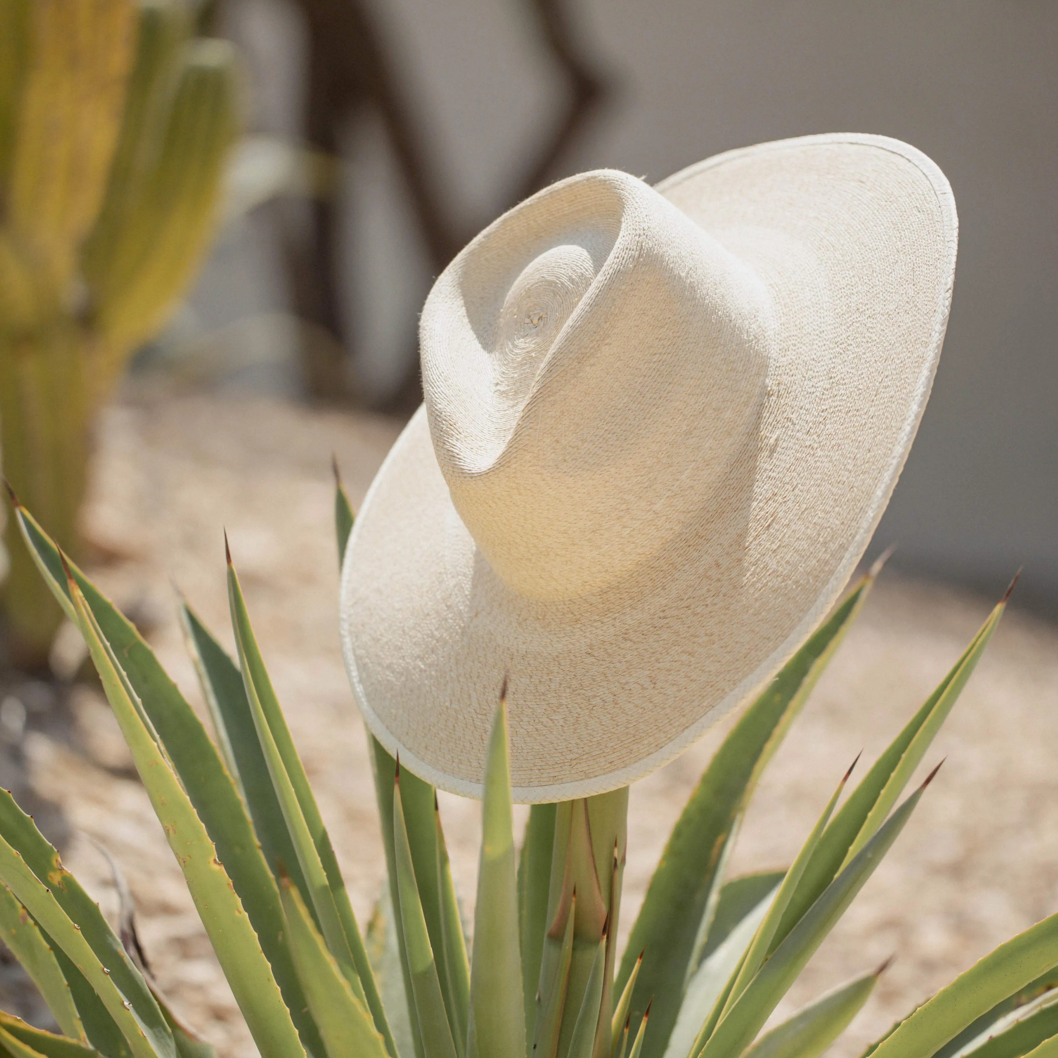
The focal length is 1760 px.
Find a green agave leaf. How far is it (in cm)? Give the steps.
Location: (885, 782)
Edge pixels: (774, 944), (1008, 592)
Size in pixels = √((1008 - 774)² + (944 - 592)²) = 423 px
True size ≈ 21.3 cm
Depth = focal length × true size / size in pixels = 1760 × 21.3 / 423 = 88.6 cm
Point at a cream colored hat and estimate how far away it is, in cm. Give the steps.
Location: (643, 453)
Edge pixels: (405, 760), (892, 141)
Size in pixels = √((892 - 405)² + (760 - 141)²) = 788 px
True size ≈ 35.4 cm
Depth = focal length × true size / size in pixels = 1760 × 35.4 / 788 = 79.1 cm
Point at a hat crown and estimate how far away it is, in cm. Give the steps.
Location: (592, 380)
Edge pixels: (537, 596), (639, 180)
Size in pixels = √((639 - 537)² + (596 - 180)²) = 428 px
True size ≈ 19.0 cm
Depth = focal length × true size / size in pixels = 1760 × 19.0 / 428 = 78.1 cm
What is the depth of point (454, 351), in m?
0.841
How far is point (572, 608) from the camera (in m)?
0.806
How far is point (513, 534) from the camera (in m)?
0.781
